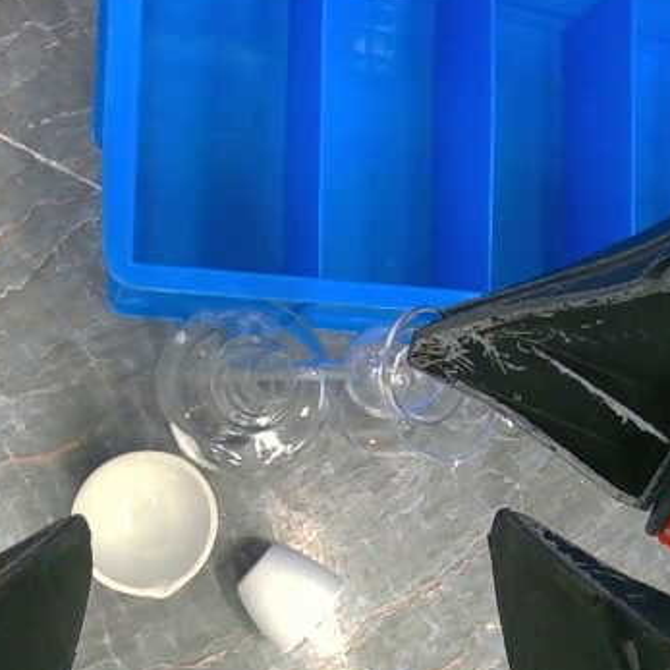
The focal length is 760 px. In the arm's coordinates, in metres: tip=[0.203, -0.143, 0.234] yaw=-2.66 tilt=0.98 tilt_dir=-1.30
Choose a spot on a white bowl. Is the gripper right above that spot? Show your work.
White bowl: at (147, 504)
Spot straight below the gripper: (162, 509)
Gap right in the picture ≈ -0.007 m
Gap up in the picture ≈ 0.001 m
Picture right, in the arm's axes = (cos(yaw), sin(yaw)) = (cos(-2.66), sin(-2.66)) = (-0.886, -0.463)
Picture up, in the arm's axes = (-sin(yaw), cos(yaw)) = (0.463, -0.886)
Move = gap right * picture right + gap up * picture up = -0.007 * (-0.886, -0.463) + 0.001 * (0.463, -0.886) = (0.007, 0.002) m
Goal = tip + move = (0.203, -0.143) + (0.007, 0.002) = (0.210, -0.141) m
Length of the move = sqrt(0.007^2 + 0.002^2) = 0.007 m
Lined up (within 0.02 m)? 0.007 < 0.02, so yes
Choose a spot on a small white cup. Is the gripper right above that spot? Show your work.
Small white cup: at (290, 591)
Spot straight below the gripper: (162, 509)
Gap right in the picture ≈ 0.056 m
Gap up in the picture ≈ -0.038 m
Picture right, in the arm's axes = (cos(yaw), sin(yaw)) = (cos(-2.66), sin(-2.66)) = (-0.886, -0.463)
Picture up, in the arm's axes = (-sin(yaw), cos(yaw)) = (0.463, -0.886)
Move = gap right * picture right + gap up * picture up = 0.056 * (-0.886, -0.463) + (-0.038) * (0.463, -0.886) = (-0.067, 0.008) m
Goal = tip + move = (0.203, -0.143) + (-0.067, 0.008) = (0.136, -0.135) m
Length of the move = sqrt((-0.067)^2 + 0.008^2) = 0.067 m
Lined up (within 0.02 m)? 0.067 >= 0.02, so no
